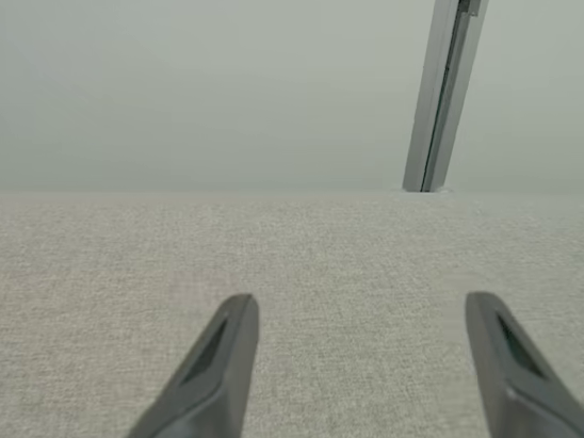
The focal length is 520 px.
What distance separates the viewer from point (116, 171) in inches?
27.56

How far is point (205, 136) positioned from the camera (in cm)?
68.9

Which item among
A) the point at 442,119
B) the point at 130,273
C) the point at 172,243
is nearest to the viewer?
the point at 130,273

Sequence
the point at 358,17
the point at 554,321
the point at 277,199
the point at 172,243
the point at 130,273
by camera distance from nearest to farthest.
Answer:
1. the point at 554,321
2. the point at 130,273
3. the point at 172,243
4. the point at 277,199
5. the point at 358,17

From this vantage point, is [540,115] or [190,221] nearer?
[190,221]

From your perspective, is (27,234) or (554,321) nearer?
(554,321)

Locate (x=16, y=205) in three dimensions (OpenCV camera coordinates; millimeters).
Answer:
(-172, -8, 358)

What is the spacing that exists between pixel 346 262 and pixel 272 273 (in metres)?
0.043

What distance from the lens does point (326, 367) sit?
0.220 m

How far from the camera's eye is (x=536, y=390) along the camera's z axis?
0.071m

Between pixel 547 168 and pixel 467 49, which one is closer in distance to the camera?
pixel 467 49

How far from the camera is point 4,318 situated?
249 mm

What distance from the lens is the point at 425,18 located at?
0.643m

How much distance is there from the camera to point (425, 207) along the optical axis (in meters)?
0.378

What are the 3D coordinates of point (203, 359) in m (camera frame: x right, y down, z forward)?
(-0.015, 0.023, 0.088)

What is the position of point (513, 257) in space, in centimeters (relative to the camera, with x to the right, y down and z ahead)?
(13.9, 2.3, 31.3)

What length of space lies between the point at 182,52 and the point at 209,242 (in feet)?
1.278

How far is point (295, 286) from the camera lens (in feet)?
0.904

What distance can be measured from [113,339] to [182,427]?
0.177m

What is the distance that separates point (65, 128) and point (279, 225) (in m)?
0.432

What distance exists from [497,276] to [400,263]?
0.188ft

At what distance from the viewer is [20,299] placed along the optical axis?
0.856ft

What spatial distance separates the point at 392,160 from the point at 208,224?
439 mm
